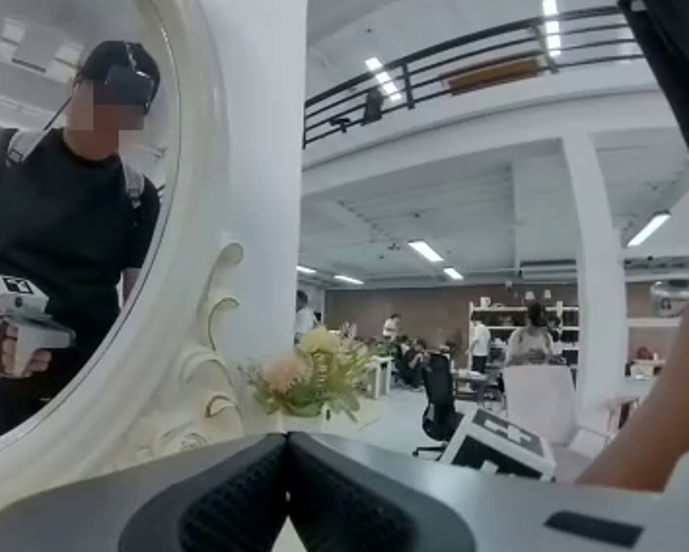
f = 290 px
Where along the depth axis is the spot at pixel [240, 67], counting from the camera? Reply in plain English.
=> Maybe 1.2 feet.
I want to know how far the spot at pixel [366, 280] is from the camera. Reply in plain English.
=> Maybe 17.0 feet.
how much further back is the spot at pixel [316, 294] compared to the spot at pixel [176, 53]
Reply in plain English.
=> About 15.7 feet.
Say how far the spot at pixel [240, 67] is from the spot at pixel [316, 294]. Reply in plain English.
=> roughly 15.6 feet
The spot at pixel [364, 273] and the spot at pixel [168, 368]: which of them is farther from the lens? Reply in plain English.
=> The spot at pixel [364, 273], it's more distant.
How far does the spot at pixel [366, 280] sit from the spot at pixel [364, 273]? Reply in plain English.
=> Approximately 0.5 feet.
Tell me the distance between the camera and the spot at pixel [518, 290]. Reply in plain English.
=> 17.6 feet, roughly.
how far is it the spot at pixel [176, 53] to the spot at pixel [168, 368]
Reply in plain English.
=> Somewhere around 1.2 feet.
